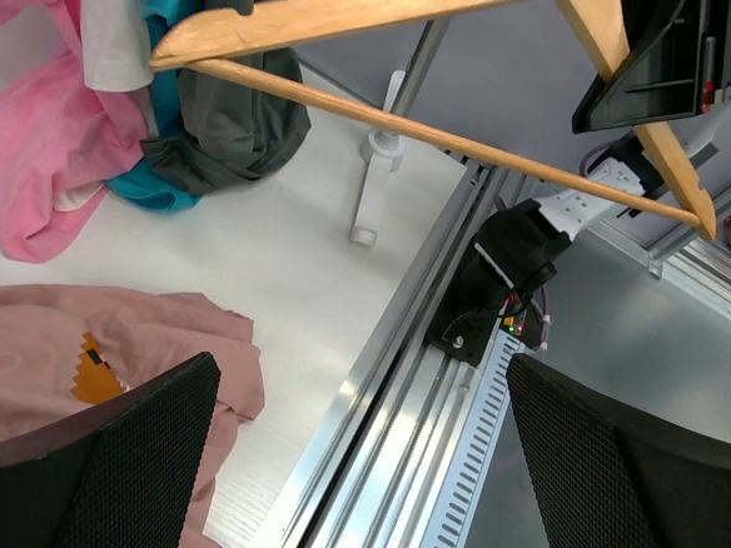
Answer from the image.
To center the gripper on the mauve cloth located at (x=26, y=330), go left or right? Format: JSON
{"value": "left"}
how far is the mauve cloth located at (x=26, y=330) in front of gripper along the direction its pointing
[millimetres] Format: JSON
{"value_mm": 140}
